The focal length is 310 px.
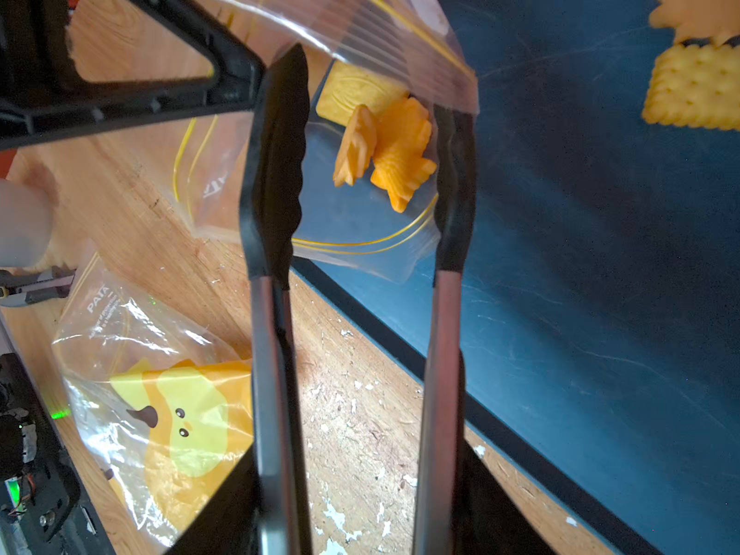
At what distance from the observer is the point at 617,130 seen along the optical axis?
0.524 feet

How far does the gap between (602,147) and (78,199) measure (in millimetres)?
473

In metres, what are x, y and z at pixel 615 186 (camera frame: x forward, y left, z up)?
(0.159, -0.123, 0.043)

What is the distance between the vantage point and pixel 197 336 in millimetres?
233

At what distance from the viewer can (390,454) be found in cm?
20.0

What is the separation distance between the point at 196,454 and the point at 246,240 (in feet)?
0.699

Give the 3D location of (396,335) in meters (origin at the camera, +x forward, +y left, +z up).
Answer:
(0.198, -0.016, -0.034)

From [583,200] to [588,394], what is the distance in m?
0.092

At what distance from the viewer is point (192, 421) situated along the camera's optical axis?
21.6cm

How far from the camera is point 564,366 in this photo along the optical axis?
165 mm

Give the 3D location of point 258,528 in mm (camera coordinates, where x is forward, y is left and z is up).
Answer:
(70, 25, -52)

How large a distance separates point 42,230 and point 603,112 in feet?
1.719

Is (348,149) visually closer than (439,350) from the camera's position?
No

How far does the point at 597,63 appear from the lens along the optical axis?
164 mm

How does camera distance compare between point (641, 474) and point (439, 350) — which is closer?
point (439, 350)

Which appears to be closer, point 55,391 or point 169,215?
point 169,215

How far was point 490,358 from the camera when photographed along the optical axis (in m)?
0.178

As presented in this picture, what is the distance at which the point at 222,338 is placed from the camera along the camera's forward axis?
9.89 inches

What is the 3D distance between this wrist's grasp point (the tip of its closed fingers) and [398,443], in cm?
11.5

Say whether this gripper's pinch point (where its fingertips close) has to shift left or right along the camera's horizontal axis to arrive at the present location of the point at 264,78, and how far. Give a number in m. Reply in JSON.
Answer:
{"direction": "left", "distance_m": 0.031}

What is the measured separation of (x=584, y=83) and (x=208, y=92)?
18.3 cm

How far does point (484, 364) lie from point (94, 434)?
0.924 feet

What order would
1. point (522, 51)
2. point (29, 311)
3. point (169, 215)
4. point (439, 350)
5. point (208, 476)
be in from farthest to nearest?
1. point (29, 311)
2. point (169, 215)
3. point (208, 476)
4. point (522, 51)
5. point (439, 350)

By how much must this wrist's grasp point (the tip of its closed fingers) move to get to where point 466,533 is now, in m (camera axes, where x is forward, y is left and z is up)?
(-0.023, -0.025, -0.006)

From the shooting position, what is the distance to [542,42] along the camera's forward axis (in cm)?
17.3

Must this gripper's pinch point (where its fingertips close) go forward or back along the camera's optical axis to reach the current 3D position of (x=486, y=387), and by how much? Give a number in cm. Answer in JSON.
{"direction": "forward", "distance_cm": 8.2}

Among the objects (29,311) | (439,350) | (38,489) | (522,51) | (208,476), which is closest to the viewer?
(439,350)
